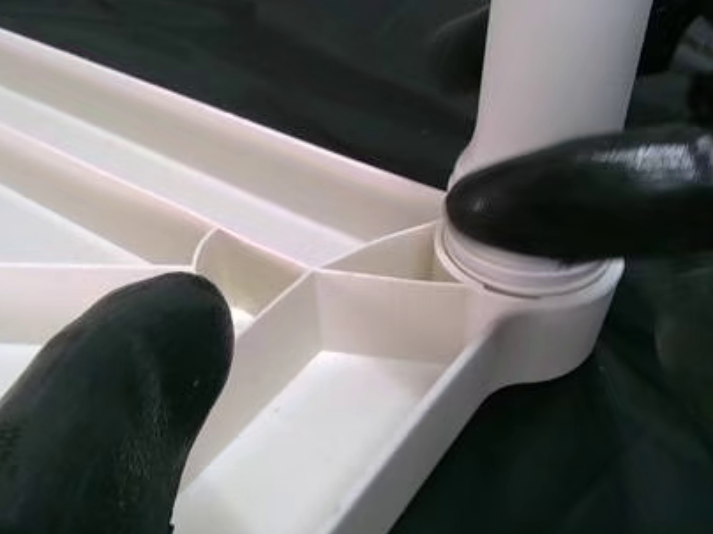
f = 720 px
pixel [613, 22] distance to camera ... 0.155m
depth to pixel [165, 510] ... 0.079m
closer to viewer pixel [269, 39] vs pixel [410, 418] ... pixel [410, 418]
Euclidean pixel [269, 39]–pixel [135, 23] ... 0.080m
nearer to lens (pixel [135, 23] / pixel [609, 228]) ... pixel [609, 228]
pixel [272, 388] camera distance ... 0.192m
